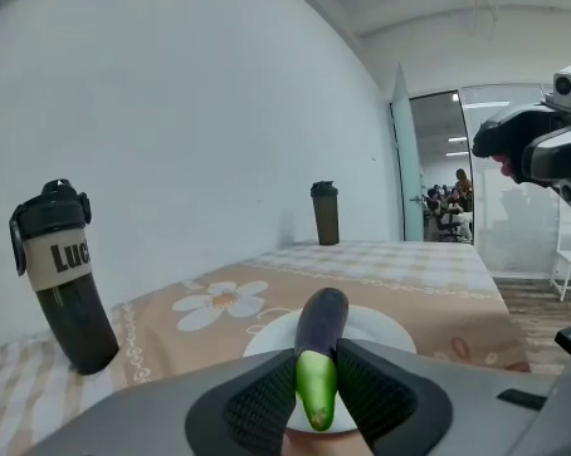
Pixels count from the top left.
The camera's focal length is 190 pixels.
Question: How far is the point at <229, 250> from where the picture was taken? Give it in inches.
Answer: ~22.8 in

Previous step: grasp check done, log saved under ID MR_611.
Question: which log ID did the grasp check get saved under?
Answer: The grasp check was saved under MR_611.

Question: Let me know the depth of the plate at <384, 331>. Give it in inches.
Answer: ~6.3 in

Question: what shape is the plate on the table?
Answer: Round and fairly flat

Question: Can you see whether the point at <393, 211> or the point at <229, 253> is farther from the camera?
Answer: The point at <393, 211>

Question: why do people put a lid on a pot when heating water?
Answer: A lid traps heat so the water boils faster.

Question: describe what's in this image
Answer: A gripper holds an eggplant over a white plate on a checked, flower-patterned tablecloth, with two dark bottles by a white wall and an open door in the background.

